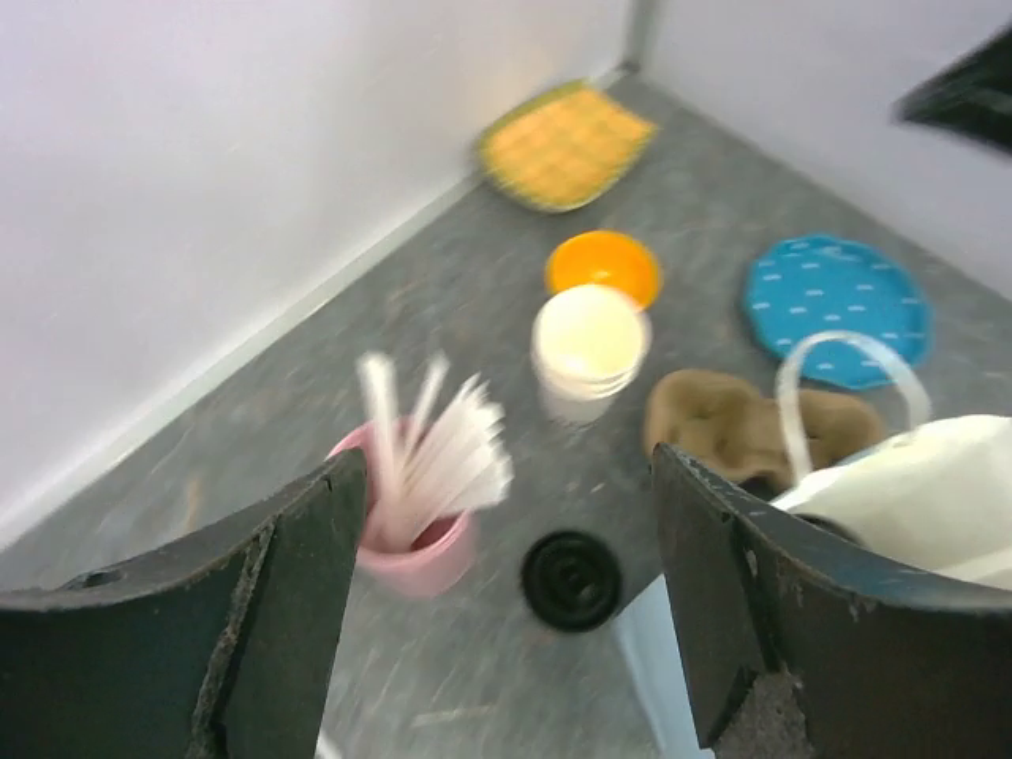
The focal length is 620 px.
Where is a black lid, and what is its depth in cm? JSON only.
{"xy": [571, 576], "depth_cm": 53.7}
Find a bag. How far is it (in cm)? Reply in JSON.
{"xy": [925, 498], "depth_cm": 42.2}
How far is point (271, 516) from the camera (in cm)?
10.0
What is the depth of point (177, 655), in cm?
6.6
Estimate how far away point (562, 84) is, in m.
0.815
